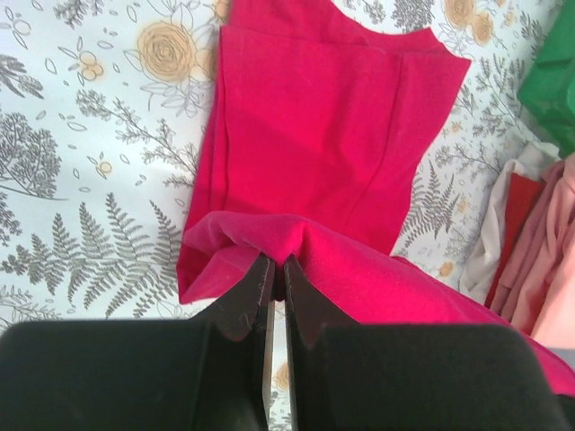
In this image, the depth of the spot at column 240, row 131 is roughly 11 inches.
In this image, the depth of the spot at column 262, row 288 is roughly 4 inches.
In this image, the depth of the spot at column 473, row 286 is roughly 18 inches.
